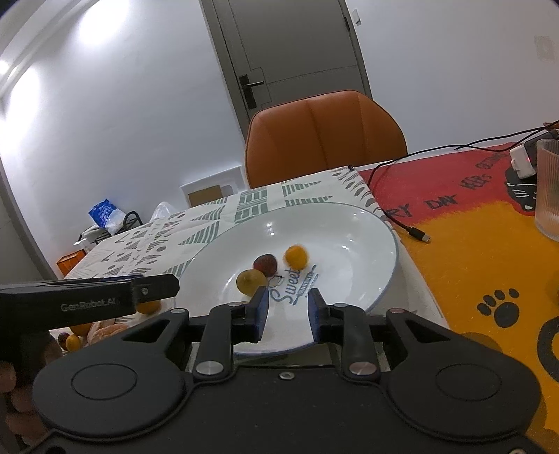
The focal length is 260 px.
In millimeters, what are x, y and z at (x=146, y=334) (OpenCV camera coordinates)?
(-47, 35, 73)

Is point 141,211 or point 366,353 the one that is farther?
point 141,211

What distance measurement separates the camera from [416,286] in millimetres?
192

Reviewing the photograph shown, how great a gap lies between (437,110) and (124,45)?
6.519 feet

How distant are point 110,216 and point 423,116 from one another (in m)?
2.15

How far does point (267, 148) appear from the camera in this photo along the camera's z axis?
70.9 cm

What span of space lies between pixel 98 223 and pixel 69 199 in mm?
576

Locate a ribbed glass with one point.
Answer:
(549, 188)

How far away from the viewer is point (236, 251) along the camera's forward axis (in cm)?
29.9

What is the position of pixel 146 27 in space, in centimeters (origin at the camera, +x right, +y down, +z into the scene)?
(-97.2, -140.7, 119.1)

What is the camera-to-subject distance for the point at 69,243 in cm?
192.2

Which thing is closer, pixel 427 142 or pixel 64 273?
pixel 427 142

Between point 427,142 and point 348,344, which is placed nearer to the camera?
point 348,344

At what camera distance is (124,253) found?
0.46 m

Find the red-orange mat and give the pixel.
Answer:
[471, 223]

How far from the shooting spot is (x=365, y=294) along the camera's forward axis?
0.18 meters

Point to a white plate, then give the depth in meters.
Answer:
[363, 244], 0.241 meters

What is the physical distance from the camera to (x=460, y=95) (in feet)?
2.21

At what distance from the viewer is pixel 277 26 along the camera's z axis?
1284mm

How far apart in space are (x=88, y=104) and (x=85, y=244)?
45.19 inches
